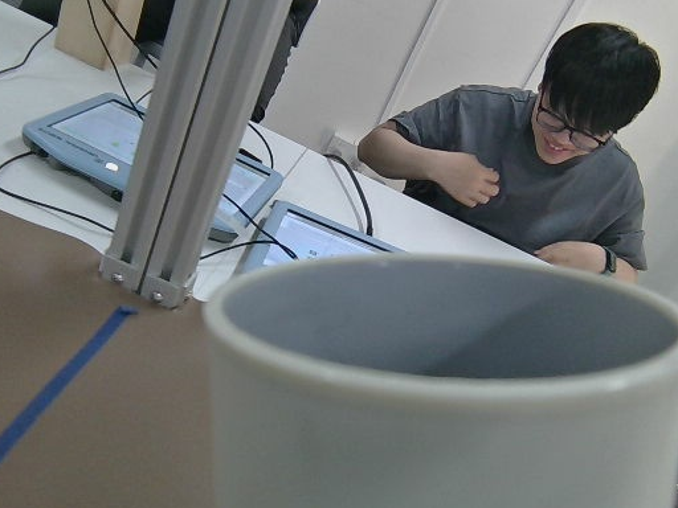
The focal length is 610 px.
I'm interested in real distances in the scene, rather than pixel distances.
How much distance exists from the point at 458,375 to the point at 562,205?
110.0 centimetres

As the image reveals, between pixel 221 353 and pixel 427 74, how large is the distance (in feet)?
7.558

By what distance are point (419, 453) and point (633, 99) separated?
102.3cm

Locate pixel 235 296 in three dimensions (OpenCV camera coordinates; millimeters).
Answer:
(-20, 8, 118)

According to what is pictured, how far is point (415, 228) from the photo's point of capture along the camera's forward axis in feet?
3.488

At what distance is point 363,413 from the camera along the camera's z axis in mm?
79

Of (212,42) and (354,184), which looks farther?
(354,184)

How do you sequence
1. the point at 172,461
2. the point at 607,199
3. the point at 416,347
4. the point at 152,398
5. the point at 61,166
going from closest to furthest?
the point at 416,347
the point at 172,461
the point at 152,398
the point at 61,166
the point at 607,199

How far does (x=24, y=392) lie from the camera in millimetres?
383

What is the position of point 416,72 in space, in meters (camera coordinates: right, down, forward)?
(0.289, -0.679, 2.268)

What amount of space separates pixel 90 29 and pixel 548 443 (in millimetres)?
1147

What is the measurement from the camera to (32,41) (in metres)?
1.066

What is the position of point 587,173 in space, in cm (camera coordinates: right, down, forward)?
(47.0, -15.2, 114.0)

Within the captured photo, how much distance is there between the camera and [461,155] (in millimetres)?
1140

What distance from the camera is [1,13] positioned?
3.645 ft

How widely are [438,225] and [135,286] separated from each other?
28.47 inches

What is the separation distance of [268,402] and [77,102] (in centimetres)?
98.1

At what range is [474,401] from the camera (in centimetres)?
7.6

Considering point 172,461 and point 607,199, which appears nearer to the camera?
point 172,461

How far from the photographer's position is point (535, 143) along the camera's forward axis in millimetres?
1117

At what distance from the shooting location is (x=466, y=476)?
79mm

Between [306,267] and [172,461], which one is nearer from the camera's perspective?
[306,267]

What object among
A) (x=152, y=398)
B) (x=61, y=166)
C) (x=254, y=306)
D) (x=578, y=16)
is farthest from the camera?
(x=578, y=16)
